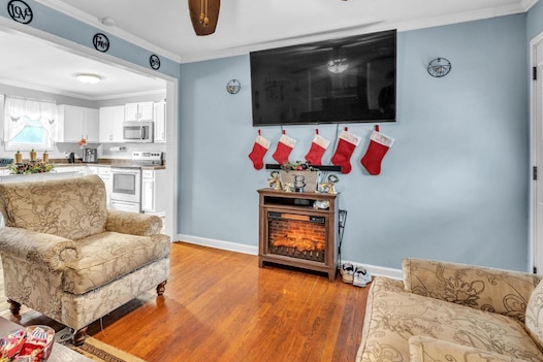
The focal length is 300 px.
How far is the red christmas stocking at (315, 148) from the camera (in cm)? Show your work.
Edges: (318, 129), (306, 162)
Physical size ≈ 36.0 cm
Size in the image = sqrt((318 - 306)^2 + (162 - 129)^2) = 35 px
Depth = focal length * physical size / size in the image = 300 * 36.0 / 35 = 308.6 cm
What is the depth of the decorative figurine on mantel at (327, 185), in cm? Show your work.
Edges: (318, 183), (337, 183)
Physical size ≈ 18.5 cm
Size in the image = 337 - 318 = 19 px
Depth = focal length * physical size / size in the image = 300 * 18.5 / 19 = 292.1 cm
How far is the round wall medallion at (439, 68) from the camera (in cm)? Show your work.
Edges: (426, 67), (451, 67)
Physical size ≈ 22.6 cm
Size in the image = 451 - 426 = 25 px
Depth = focal length * physical size / size in the image = 300 * 22.6 / 25 = 271.2 cm
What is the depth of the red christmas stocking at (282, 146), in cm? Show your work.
Edges: (289, 136), (278, 163)
Physical size ≈ 32.6 cm
Size in the image = sqrt((289 - 278)^2 + (163 - 136)^2) = 29 px
Depth = focal length * physical size / size in the image = 300 * 32.6 / 29 = 337.2 cm
